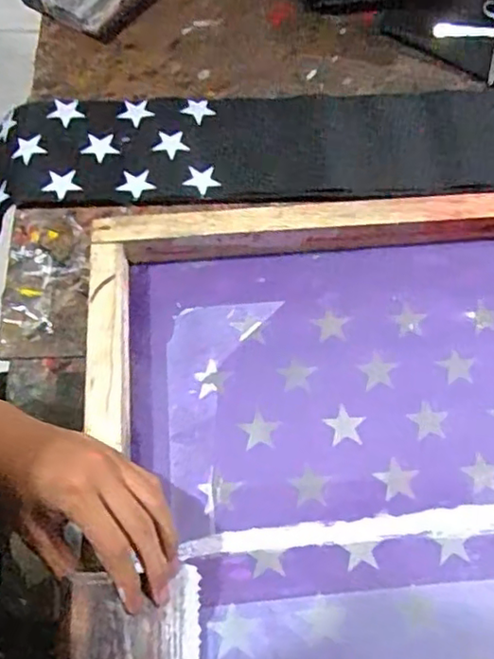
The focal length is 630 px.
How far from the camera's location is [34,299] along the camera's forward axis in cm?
54.2

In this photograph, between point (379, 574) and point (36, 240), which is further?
point (36, 240)

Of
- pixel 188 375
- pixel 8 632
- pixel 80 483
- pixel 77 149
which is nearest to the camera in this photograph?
pixel 80 483

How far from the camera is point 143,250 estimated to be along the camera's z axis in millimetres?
534

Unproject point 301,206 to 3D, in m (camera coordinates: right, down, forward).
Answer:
(0.048, -0.108, 0.551)

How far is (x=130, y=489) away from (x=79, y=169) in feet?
1.044

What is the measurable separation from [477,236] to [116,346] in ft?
1.139

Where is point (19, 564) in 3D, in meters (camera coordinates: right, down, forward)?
(-0.157, 0.162, 0.437)

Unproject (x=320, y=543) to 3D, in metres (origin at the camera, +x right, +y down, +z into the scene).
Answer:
(0.055, 0.160, 0.473)

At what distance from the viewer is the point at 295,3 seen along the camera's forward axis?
26.87 inches

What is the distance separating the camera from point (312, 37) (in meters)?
0.683

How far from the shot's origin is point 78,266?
554 mm

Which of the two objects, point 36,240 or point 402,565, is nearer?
point 402,565

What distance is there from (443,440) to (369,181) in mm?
255

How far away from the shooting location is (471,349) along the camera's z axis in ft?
1.803

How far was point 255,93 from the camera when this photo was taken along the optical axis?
2.104ft

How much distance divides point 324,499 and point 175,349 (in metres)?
0.171

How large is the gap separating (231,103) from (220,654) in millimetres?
487

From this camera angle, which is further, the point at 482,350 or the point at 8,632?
the point at 482,350

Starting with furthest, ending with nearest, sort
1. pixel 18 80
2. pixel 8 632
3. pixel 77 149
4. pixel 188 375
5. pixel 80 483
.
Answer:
1. pixel 18 80
2. pixel 77 149
3. pixel 188 375
4. pixel 8 632
5. pixel 80 483

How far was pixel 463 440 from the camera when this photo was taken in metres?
0.512

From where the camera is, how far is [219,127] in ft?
2.016

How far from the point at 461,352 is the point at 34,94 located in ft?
1.568
